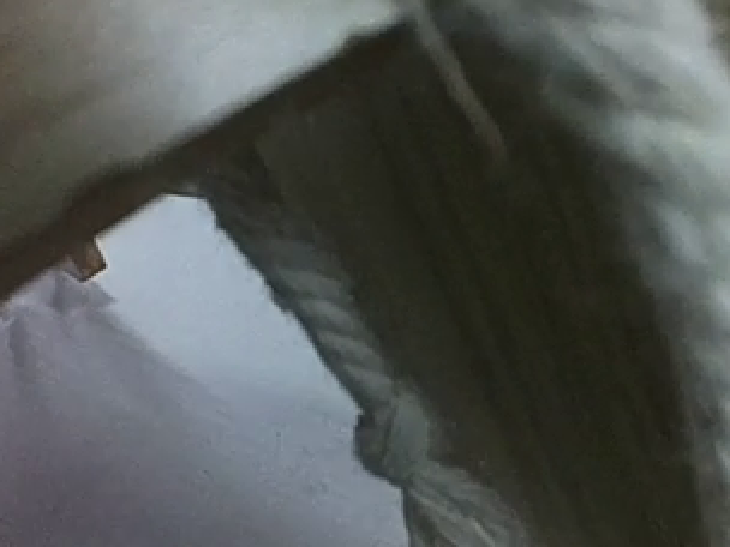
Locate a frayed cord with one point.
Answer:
(716, 447)

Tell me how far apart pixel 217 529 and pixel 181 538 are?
10 mm

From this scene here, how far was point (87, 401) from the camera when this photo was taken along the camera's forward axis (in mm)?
276

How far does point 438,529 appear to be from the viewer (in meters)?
0.090

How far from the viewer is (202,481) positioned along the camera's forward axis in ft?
0.706

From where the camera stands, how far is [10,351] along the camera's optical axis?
13.28 inches

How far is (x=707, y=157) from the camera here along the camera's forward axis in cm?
4.6

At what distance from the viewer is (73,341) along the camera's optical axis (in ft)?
1.061

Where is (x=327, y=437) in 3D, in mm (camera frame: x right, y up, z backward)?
(-10, -43, -213)

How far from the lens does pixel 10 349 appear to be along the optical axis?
1.116 ft

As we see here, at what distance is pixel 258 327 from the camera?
280mm

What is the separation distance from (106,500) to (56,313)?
15.8 cm

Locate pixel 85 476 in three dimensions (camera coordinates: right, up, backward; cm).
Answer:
(-8.5, -6.1, -23.5)
